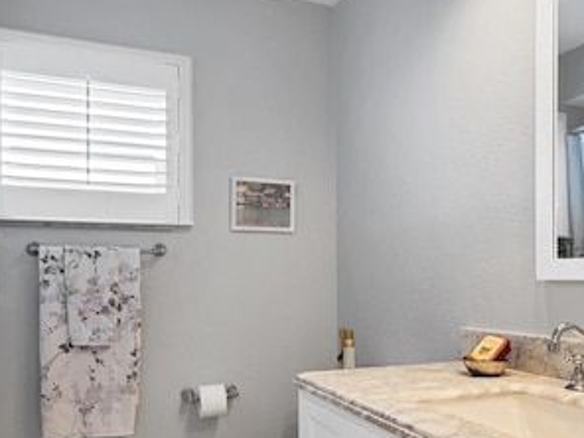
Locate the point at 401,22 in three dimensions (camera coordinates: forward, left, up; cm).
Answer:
(222, -41, 71)

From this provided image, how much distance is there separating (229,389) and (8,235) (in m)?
1.05

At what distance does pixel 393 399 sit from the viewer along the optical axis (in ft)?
3.81

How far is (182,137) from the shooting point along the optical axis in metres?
2.48

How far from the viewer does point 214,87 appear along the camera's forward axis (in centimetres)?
257

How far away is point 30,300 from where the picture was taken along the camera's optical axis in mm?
2227

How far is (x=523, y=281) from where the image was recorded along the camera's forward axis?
5.05 ft

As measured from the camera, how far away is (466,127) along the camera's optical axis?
180 centimetres

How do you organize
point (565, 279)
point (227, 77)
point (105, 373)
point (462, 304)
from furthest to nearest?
point (227, 77), point (105, 373), point (462, 304), point (565, 279)

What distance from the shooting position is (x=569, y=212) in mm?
1412

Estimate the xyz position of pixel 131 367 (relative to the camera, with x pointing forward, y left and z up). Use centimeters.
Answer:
(220, 62, -59)

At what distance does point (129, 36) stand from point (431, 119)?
130 cm

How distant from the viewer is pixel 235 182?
2548 mm

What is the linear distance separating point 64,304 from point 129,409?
0.47 m

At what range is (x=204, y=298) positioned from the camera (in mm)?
2436

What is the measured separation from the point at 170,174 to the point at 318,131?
72 cm

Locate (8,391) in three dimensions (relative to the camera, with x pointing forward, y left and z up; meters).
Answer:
(2.15, 1.07, -0.66)

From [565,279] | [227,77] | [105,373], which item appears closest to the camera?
[565,279]

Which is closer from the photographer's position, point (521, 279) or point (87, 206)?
point (521, 279)

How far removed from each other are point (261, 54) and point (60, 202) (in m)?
1.08

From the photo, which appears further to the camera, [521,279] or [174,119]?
[174,119]

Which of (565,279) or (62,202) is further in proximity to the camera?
(62,202)

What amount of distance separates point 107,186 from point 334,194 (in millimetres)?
992
